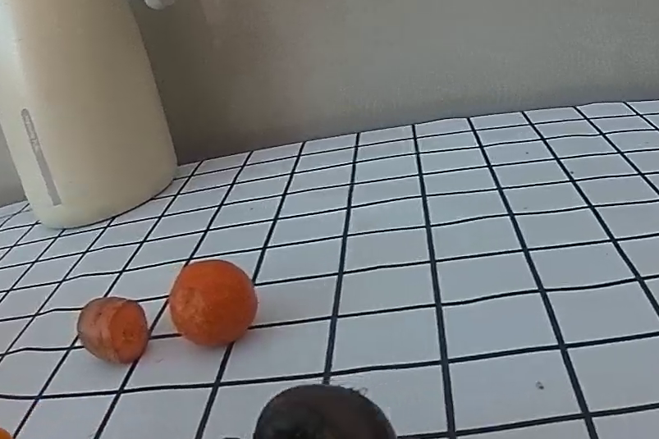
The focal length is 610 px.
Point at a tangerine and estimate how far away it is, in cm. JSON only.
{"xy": [212, 296], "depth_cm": 25.9}
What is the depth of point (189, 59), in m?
0.51
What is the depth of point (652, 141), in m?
0.38
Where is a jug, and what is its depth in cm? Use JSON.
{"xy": [71, 81], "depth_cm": 40.0}
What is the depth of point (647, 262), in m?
0.26
